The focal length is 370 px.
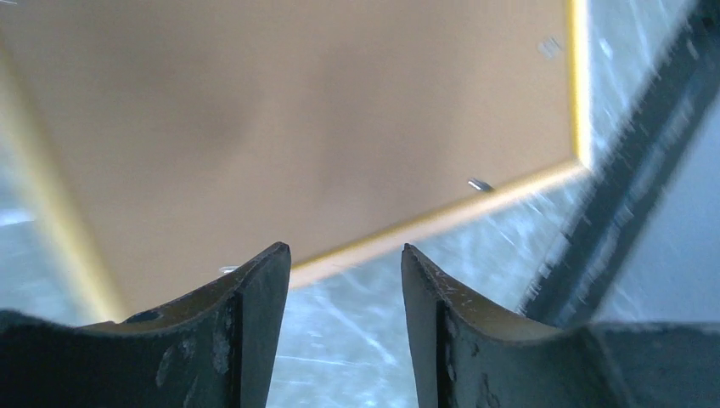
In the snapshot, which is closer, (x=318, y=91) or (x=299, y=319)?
(x=318, y=91)

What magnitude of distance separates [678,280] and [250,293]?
614 millimetres

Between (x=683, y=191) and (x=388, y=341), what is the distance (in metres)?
0.417

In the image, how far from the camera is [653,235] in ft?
1.469

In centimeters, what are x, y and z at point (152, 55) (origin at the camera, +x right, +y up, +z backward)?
(-13.0, 9.5, -22.9)

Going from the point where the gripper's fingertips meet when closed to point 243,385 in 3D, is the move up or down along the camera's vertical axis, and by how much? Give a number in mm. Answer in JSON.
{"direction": "down", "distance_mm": 28}

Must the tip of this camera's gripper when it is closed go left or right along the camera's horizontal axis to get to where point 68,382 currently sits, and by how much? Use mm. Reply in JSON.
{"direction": "left", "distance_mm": 27}

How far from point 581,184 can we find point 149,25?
412mm

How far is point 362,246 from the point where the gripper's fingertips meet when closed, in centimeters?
16.3

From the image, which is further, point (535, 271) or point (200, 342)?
point (535, 271)

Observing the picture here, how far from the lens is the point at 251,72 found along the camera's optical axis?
251mm

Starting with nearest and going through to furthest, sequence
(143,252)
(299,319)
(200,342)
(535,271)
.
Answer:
(200,342) → (143,252) → (299,319) → (535,271)

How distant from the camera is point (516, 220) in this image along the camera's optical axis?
368 millimetres

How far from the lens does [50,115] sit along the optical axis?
218mm

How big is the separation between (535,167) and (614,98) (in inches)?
4.84

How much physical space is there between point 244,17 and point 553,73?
0.894 feet

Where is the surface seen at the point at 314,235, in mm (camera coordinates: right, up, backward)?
(-36, -23, -295)

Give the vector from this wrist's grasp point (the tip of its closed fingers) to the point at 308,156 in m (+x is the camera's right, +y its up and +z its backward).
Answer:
(-0.032, 0.055, -0.130)

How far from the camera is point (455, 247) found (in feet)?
1.145

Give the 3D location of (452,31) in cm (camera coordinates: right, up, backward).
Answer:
(7.6, 14.2, -29.6)

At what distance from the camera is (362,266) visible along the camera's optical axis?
0.318 metres

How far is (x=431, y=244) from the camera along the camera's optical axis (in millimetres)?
338

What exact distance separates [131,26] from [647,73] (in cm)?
47.7

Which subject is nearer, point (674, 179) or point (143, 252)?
point (143, 252)

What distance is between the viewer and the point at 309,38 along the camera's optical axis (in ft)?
0.848

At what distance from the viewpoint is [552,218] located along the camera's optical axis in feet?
1.265

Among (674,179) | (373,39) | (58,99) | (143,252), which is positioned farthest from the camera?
(674,179)
